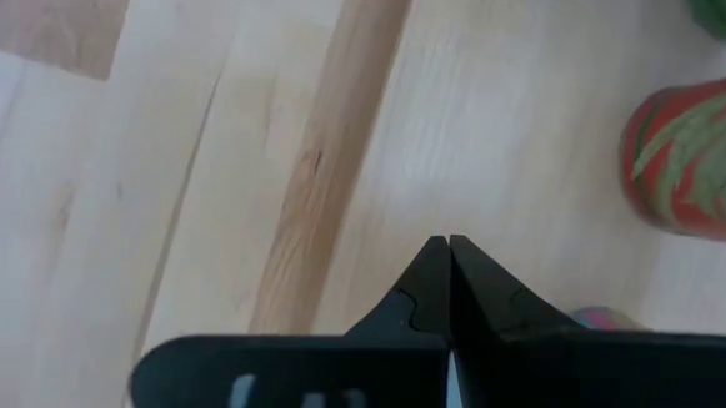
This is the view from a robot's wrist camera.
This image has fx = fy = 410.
How far in front of the tool tip does the shelf board located at [500, 146] sit along the approach axis, ignoring sideways offset?
Answer:
76 mm.
How far to go forward till I'm level with the green bean can located at [712, 160]?
Answer:
40 mm.
Estimate how far the shelf board located at [500, 146] sits to the left or right of the gripper tips.
Answer:
Right 30 mm.
need to line up on the green bean can located at [712, 160], how much each way
Answer:
Right 97 mm; up 15 mm.
Up-down offset from the TCP line to the shelf board located at [500, 146], per the wrist camera?
Answer:
Up 10 mm.
